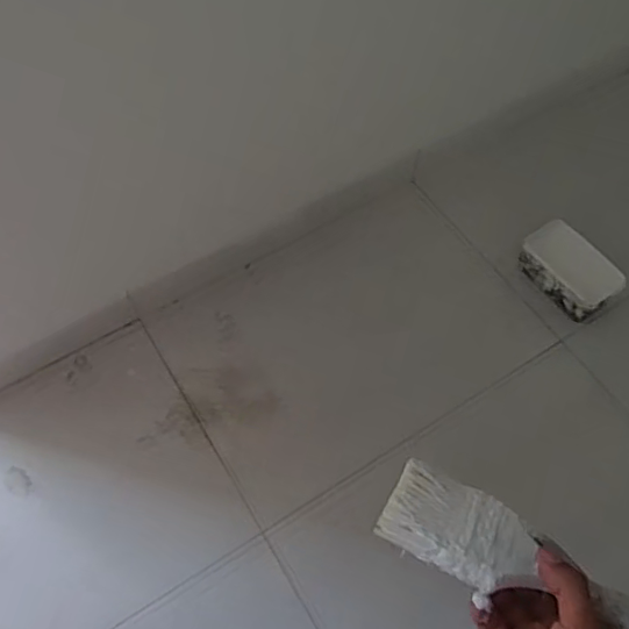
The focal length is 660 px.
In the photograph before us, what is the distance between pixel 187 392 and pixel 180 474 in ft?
0.371

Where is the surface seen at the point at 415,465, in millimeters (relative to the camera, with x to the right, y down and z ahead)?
(77, 115, 507)

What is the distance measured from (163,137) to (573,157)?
1043 mm

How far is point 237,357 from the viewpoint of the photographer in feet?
3.070

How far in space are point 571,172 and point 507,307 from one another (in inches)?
27.75

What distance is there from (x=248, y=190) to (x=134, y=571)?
0.544 meters

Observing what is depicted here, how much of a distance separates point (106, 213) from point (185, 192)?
116mm

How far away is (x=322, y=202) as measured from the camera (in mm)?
1015

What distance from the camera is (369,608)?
2.573 feet

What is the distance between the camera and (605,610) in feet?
1.428

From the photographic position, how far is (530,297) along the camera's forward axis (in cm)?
99.9

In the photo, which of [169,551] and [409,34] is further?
[409,34]

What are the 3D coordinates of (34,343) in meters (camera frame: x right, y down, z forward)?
(-0.389, 0.040, 0.913)

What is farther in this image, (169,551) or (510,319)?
(510,319)

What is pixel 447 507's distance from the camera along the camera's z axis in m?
0.476

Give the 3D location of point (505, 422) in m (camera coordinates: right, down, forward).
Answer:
(0.257, 0.146, 0.896)

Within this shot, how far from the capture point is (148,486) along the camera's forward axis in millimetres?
852

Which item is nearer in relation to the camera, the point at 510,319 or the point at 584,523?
the point at 584,523

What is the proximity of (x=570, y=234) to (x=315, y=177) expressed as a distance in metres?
0.381

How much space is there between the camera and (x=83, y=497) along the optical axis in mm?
837

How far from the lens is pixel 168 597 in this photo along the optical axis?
786 mm
